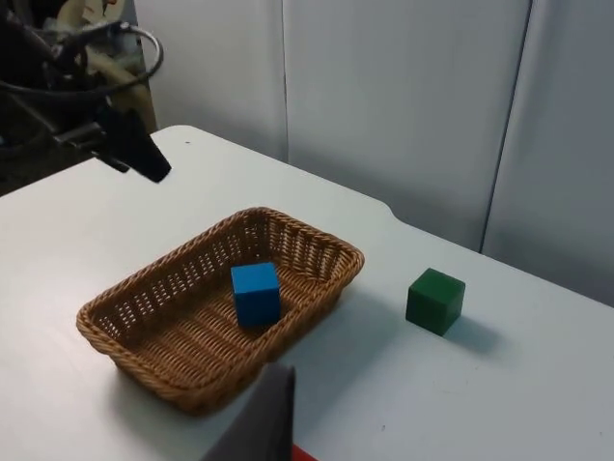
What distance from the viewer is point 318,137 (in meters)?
1.034

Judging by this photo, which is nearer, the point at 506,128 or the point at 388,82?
the point at 506,128

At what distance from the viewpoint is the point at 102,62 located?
2303mm

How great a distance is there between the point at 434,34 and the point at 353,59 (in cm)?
14.7

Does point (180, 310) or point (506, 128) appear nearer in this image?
point (180, 310)

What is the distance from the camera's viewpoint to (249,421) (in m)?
0.086

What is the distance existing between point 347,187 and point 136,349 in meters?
0.510

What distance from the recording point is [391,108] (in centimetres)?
90.2

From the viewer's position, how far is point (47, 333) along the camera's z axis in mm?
685

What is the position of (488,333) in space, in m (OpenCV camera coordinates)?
(0.213, 0.122, 0.691)

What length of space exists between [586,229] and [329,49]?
0.462 meters

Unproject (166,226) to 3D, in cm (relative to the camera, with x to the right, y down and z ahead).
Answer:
(-20.8, -0.6, 87.3)

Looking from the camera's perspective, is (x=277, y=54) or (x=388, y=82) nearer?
(x=388, y=82)

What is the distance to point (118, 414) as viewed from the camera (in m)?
0.591

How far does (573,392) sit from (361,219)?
386 mm

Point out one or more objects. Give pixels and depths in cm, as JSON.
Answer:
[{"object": "basket", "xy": [162, 375], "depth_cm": 54.2}, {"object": "blue cube", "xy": [257, 293], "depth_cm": 65.6}]

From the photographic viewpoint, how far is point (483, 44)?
767 mm

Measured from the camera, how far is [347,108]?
96.2cm
